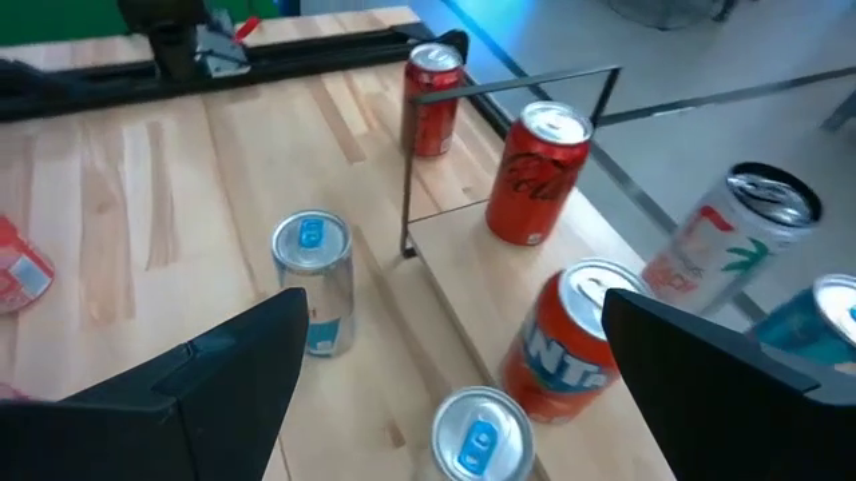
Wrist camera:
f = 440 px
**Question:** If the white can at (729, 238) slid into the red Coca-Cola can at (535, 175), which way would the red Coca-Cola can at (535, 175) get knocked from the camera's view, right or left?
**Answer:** left

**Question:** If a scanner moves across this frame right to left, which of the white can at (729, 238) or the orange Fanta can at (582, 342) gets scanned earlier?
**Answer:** the white can

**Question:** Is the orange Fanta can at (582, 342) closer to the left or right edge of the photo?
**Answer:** right

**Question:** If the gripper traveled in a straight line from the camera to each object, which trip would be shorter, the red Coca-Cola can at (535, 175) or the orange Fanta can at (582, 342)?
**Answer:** the orange Fanta can

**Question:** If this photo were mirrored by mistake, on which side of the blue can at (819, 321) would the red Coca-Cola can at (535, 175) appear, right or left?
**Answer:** right

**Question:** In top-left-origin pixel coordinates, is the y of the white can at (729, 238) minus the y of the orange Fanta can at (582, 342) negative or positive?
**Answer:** negative

